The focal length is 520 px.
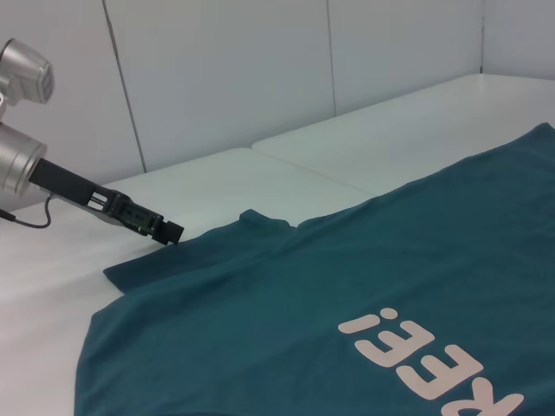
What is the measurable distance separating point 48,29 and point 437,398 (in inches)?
27.95

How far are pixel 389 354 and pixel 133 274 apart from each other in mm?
285

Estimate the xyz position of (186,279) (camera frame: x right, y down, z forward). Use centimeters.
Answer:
(-9.3, 6.7, 50.9)

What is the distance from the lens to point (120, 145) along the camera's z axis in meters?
0.859

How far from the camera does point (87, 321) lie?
0.484m

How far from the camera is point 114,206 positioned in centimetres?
52.5

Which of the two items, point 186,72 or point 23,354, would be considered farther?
point 186,72

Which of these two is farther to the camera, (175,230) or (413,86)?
(413,86)

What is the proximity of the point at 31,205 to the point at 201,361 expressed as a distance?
519 mm

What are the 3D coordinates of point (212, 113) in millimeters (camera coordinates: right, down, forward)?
(-122, -167, 911)

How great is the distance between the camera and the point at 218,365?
0.396 metres

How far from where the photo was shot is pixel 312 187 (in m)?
0.703

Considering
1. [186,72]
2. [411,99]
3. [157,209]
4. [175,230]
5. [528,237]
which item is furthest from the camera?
[411,99]

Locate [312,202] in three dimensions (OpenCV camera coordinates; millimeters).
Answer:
(37, -10, 657)

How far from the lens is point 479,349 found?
0.375m

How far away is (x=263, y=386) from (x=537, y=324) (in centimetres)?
20.6

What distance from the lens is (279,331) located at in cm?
42.2

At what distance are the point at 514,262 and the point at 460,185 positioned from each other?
0.182 m

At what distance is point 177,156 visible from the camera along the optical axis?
90.9 centimetres

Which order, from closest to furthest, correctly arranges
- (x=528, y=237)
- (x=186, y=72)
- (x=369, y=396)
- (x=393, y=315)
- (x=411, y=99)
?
(x=369, y=396) < (x=393, y=315) < (x=528, y=237) < (x=186, y=72) < (x=411, y=99)

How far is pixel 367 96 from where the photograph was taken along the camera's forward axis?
1052 mm

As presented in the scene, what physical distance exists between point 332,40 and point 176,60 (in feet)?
0.972

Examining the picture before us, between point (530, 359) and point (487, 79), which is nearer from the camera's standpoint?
point (530, 359)
